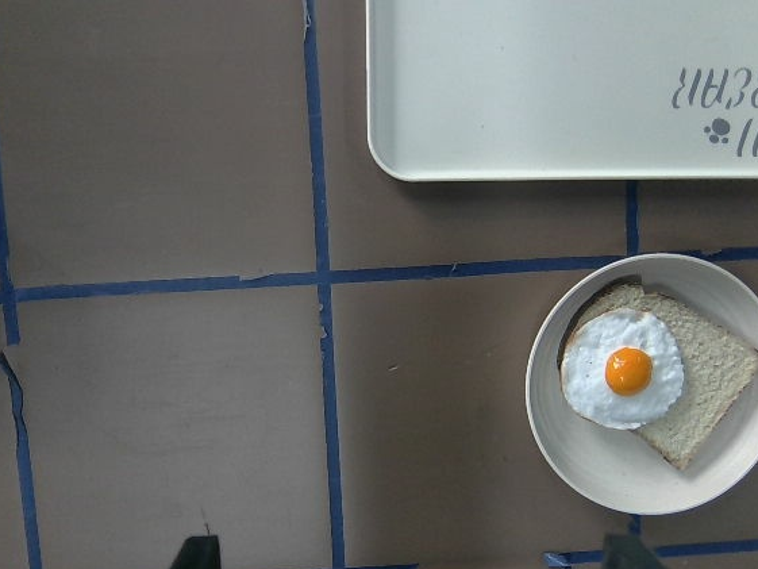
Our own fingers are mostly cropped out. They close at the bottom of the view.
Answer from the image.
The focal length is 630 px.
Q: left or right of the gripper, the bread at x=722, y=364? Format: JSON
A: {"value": "right"}
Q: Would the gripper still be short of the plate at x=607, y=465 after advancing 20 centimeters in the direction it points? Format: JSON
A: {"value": true}
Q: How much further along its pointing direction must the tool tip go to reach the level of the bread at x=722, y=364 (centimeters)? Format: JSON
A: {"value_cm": 31.6}
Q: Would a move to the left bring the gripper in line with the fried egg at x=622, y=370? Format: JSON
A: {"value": false}
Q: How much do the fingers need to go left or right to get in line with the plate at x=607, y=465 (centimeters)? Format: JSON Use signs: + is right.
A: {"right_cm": 18.2}
